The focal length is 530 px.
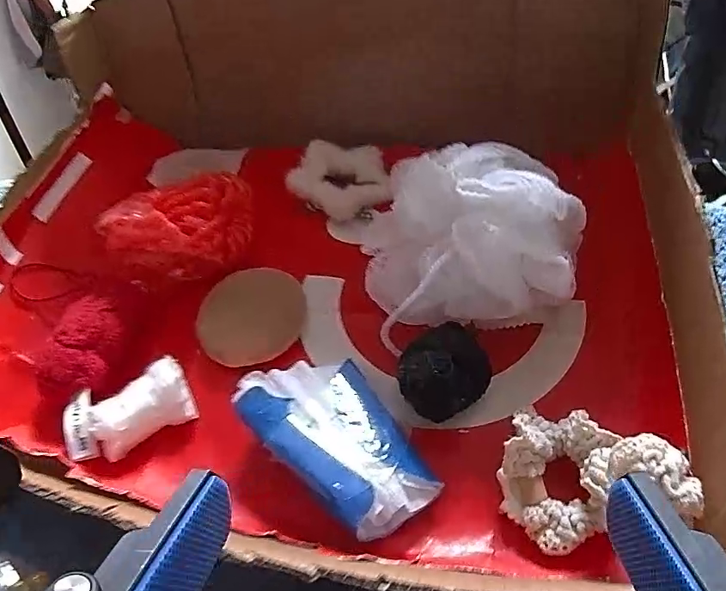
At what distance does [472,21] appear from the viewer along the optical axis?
26.2cm

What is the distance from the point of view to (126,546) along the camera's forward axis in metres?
0.082

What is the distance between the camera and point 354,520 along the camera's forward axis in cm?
16.7

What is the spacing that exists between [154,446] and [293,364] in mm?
73

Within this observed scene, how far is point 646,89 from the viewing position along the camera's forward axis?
0.779ft

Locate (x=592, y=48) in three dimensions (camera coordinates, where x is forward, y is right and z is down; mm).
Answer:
(252, 123, -140)

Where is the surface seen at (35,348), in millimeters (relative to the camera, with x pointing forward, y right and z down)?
(257, -185, 26)

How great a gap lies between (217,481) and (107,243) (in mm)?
186

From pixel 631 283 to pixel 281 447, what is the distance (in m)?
0.177

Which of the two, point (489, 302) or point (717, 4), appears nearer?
point (489, 302)

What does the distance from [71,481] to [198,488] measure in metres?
0.124

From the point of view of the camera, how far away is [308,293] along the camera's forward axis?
0.263 meters

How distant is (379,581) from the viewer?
13.5 cm

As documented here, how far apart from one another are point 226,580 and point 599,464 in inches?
5.65

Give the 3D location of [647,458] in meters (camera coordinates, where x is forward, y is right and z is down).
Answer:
(0.142, 0.087, 0.050)

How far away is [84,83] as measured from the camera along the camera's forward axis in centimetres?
31.4

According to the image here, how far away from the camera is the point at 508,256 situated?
197mm

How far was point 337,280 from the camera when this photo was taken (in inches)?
10.51

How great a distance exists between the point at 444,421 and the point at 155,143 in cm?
29.2

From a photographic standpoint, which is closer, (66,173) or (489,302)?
(489,302)

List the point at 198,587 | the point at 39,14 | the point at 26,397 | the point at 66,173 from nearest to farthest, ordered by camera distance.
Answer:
the point at 198,587 → the point at 26,397 → the point at 66,173 → the point at 39,14

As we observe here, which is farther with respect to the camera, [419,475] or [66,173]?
[66,173]

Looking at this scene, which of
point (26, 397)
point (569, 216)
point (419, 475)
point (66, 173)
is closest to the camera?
point (419, 475)
